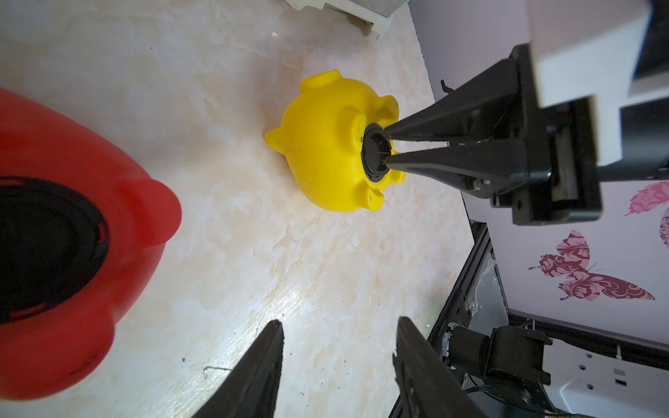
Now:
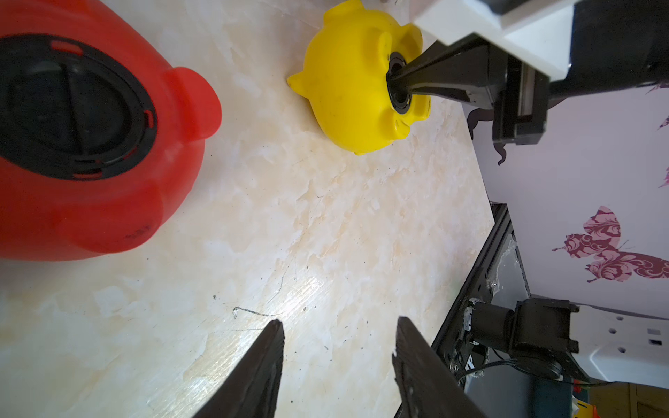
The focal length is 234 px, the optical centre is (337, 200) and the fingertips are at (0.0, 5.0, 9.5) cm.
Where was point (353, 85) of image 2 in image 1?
[327, 161]
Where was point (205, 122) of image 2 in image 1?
[163, 228]
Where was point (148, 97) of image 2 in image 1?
[99, 213]
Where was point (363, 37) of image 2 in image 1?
[337, 118]
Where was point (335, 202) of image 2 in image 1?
[313, 245]
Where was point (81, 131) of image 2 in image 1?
[20, 268]
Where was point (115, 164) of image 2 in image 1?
[59, 291]
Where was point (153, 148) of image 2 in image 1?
[103, 264]
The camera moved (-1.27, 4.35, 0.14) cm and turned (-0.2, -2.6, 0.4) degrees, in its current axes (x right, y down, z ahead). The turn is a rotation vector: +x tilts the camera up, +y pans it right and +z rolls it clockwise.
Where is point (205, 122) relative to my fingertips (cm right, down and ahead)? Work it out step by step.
Match in image 1: (163, 228)
Lens distortion: small
Corrected for the turn = (163, 228) rotated by (0.2, 2.6, -0.4) degrees = (179, 227)
Shift in y = 227 - 122 = 105 px
Pixels from centre = 227 - 200 = 27 px
Depth = (focal length * move down - pixels from centre * move ahead) / shift = (234 * 4.35 - 27 * 0.14) / 105 = (1017.9 - 3.78) / 105 = 1014.12 / 105 = 9.7 cm
Right of the camera ~ -5.5 cm
Down from the camera ~ -3.0 cm
Offset = (right, down, depth) - fingertips = (-5.5, -3.0, 9.7) - (0.0, 5.0, 9.5) = (-5.5, -8.0, 0.2) cm
Is that point where the fingertips would close? no
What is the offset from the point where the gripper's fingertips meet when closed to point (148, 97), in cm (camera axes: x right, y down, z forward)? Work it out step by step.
Match in image 1: (99, 213)
Lens distortion: small
Corrected for the turn = (99, 213) rotated by (0.2, 2.6, -0.4) degrees = (120, 213)
Shift in y = 213 - 97 = 116 px
Pixels from centre = 213 - 200 = 13 px
Depth = (focal length * move down - pixels from centre * move ahead) / shift = (234 * 4.35 - 13 * 0.14) / 116 = (1017.9 - 1.82) / 116 = 1016.08 / 116 = 8.8 cm
Right of the camera ~ -7.1 cm
Down from the camera ~ -3.6 cm
Offset = (right, down, depth) - fingertips = (-7.1, -3.6, 8.8) - (0.0, 5.0, 9.5) = (-7.1, -8.6, -0.7) cm
Is that point where the fingertips would close? no
